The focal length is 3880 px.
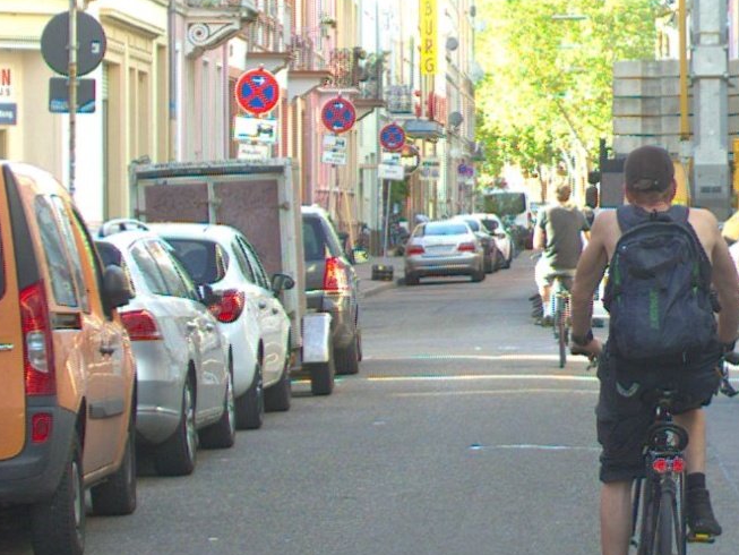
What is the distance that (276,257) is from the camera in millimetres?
28152

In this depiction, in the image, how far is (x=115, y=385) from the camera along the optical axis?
57.3 ft

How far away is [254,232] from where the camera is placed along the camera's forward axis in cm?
2811

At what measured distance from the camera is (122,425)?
17.7 m

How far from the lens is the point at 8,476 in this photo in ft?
54.6

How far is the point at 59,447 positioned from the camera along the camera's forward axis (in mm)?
16634

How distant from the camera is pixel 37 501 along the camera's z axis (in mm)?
16674

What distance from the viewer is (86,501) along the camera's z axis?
664 inches

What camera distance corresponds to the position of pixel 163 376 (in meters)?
19.6
